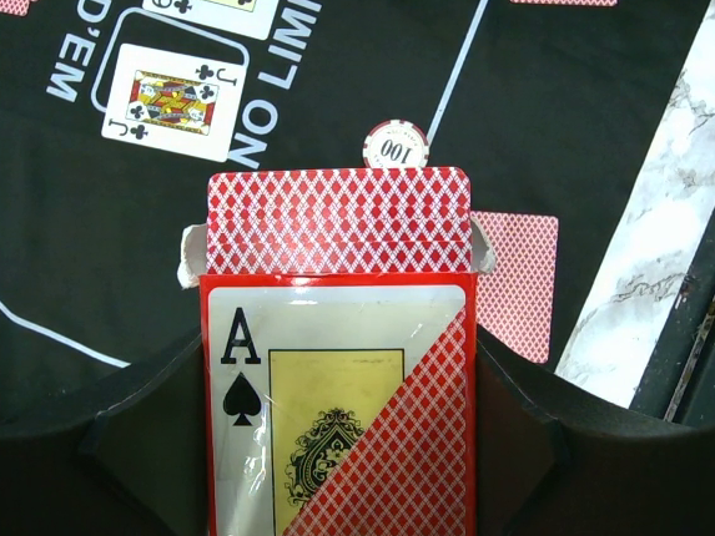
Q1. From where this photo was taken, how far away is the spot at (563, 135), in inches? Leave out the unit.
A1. 11.3

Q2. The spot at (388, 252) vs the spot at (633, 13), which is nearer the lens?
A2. spot at (388, 252)

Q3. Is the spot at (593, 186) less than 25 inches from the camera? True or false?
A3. True

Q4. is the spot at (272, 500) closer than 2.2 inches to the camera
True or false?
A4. False

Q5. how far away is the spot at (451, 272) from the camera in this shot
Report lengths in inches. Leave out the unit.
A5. 4.4

